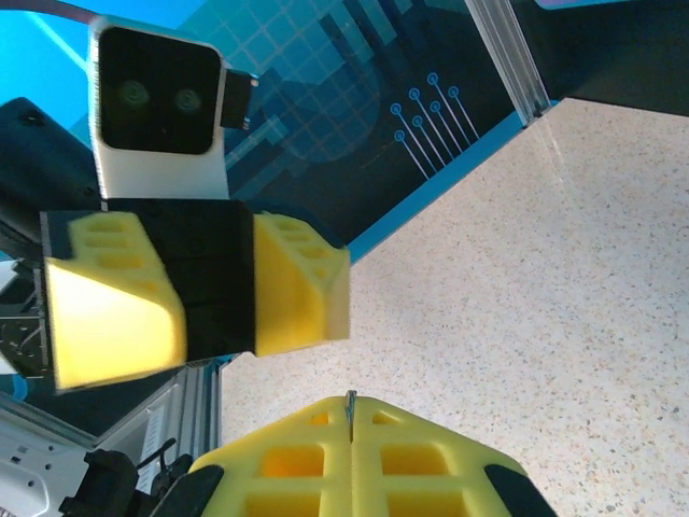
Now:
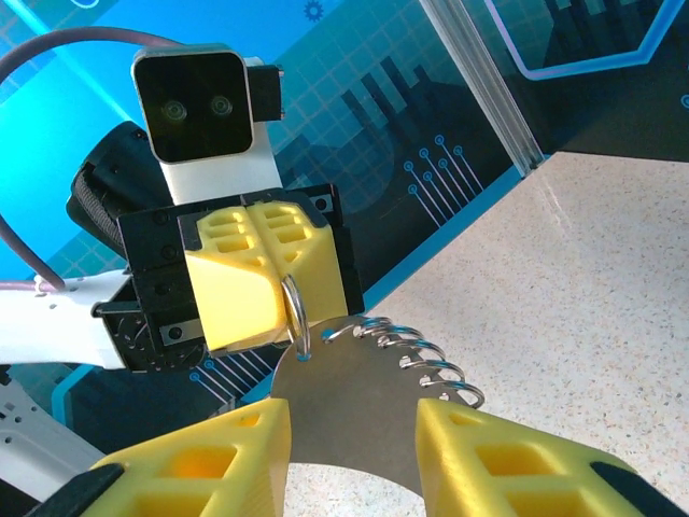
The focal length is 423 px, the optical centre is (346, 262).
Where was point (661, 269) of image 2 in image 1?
[672, 253]
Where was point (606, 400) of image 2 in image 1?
[592, 405]
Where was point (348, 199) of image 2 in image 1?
[326, 145]
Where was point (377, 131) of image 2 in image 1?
[361, 66]
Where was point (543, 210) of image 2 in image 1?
[543, 169]
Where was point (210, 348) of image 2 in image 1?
moved
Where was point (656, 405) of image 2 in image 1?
[648, 418]
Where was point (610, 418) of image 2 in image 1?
[594, 427]
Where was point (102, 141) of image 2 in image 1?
moved
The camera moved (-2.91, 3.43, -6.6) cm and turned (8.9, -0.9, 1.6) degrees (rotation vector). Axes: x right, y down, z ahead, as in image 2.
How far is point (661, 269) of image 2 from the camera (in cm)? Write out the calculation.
Match in image 1: (672, 253)
Lens distortion: small
Corrected for the turn = (672, 253) rotated by (-8.9, 0.9, -1.6) degrees = (686, 310)
Shift in y = 310 - 269 = 41 px
Pixels from centre = 310 - 262 = 48 px
Depth = (focal length * move down - pixels from centre * move ahead) / shift = (423 * 3.43 - 48 * (-6.6)) / 41 = (1450.89 - (-316.8)) / 41 = 1767.69 / 41 = 43.1 cm
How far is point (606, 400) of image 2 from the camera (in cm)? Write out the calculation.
Match in image 1: (592, 405)
Lens distortion: small
Corrected for the turn = (592, 405) rotated by (-8.9, 0.9, -1.6) degrees = (623, 477)
Shift in y = 477 - 400 = 77 px
Pixels from centre = 477 - 262 = 215 px
Depth = (focal length * move down - pixels from centre * move ahead) / shift = (423 * 3.43 - 215 * (-6.6)) / 77 = (1450.89 - (-1419)) / 77 = 2869.89 / 77 = 37.3 cm
